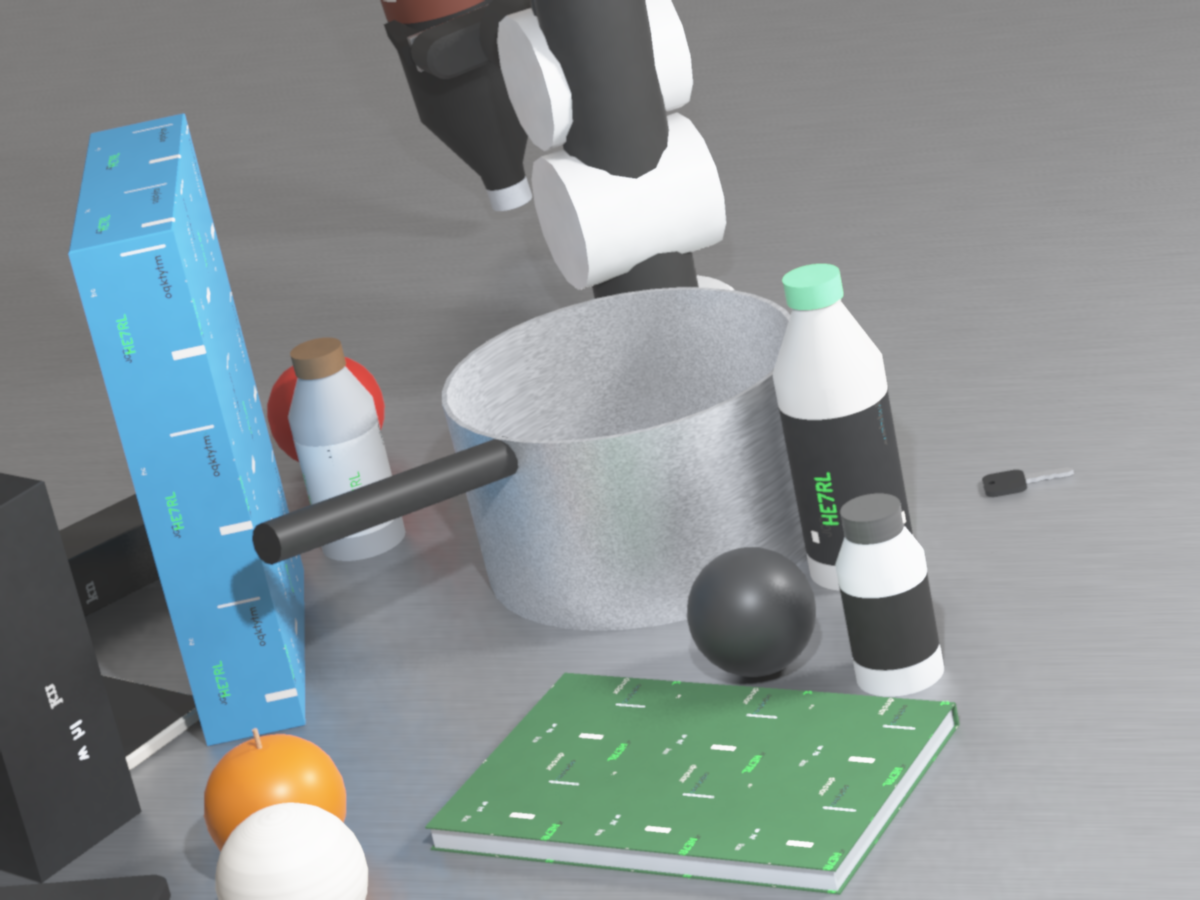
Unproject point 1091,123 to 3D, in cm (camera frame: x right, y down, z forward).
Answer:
(35.0, -23.2, 232.7)

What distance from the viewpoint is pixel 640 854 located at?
1.535 metres

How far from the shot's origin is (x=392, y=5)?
2.248 m

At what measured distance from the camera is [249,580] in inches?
66.91

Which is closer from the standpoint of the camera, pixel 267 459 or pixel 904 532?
pixel 904 532

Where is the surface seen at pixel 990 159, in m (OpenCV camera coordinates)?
(0.275, -0.204, 2.301)

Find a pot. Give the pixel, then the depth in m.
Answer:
[605,495], 1.728 m

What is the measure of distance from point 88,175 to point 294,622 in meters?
0.269

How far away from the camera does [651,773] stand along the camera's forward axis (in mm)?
1593

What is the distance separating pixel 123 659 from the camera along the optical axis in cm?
185.1

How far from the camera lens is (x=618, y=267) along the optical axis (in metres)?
2.024

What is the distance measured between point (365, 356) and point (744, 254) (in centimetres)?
26.7

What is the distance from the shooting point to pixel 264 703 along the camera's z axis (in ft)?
5.672

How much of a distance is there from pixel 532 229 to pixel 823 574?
65.8 cm

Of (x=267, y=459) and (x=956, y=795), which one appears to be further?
(x=267, y=459)

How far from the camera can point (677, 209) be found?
6.610 ft

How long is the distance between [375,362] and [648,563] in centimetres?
48.6

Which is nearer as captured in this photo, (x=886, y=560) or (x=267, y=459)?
(x=886, y=560)

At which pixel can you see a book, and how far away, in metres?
(698, 781), 1.578 metres
